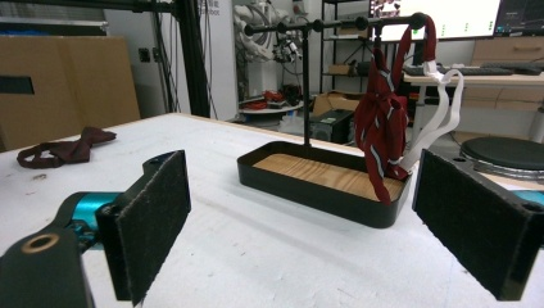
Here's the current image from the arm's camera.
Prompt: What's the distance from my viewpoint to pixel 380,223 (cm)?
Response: From the viewpoint of this photo, pixel 380,223 is 26.4 cm away.

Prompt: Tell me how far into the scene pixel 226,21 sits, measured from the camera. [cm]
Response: Relative to the camera, pixel 226,21 sits at a depth of 240.4 cm.

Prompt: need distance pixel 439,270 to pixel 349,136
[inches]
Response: The direct distance between pixel 439,270 and pixel 349,136 works out to 63.4 in.

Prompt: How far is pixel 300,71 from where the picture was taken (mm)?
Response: Seen from the camera, pixel 300,71 lies at a depth of 3435 mm.

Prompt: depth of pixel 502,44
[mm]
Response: In camera coordinates, pixel 502,44 has a depth of 1869 mm.

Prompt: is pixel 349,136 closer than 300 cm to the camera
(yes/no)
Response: yes

